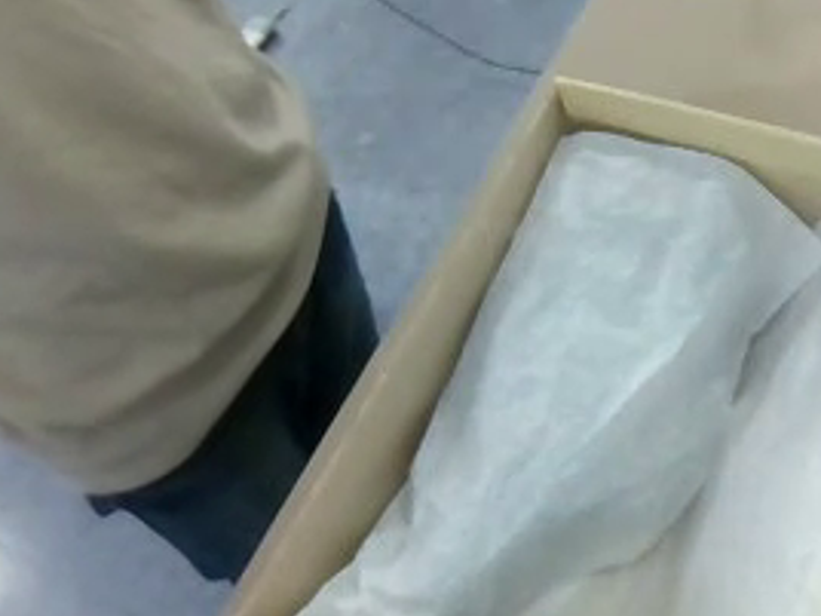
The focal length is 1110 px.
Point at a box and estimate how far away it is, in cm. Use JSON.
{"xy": [359, 467], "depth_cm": 51.8}
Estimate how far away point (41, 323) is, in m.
0.61
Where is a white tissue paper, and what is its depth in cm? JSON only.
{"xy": [583, 406], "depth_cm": 47.3}
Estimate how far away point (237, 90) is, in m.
0.69
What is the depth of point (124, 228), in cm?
61.1
